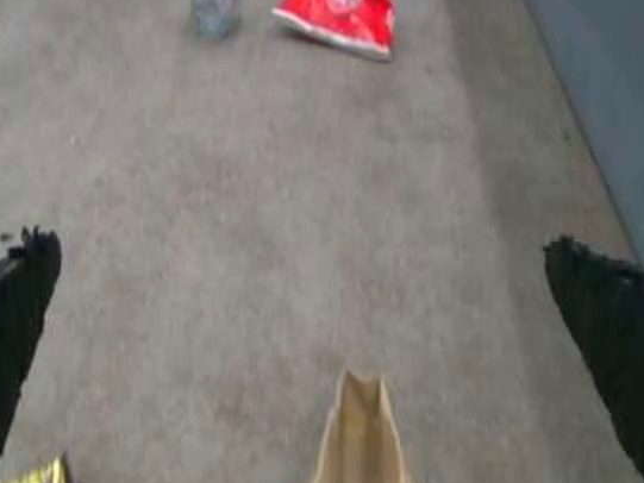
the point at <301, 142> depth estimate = 25.6 inches.
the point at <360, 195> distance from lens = 23.4 inches.
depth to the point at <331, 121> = 26.8 inches.
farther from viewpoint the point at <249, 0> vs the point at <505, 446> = The point at <249, 0>.
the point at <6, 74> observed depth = 27.8 inches.
